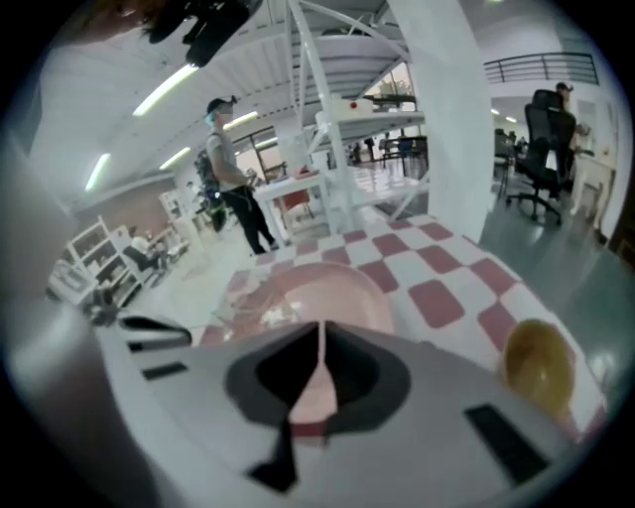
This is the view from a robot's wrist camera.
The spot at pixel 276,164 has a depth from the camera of 481.9 cm.
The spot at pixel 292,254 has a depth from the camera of 41.2 cm.
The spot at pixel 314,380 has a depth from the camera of 15.0 cm.
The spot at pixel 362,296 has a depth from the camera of 22.6 cm.
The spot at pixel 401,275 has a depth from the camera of 25.6 cm.
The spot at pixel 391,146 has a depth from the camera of 267.0 cm.
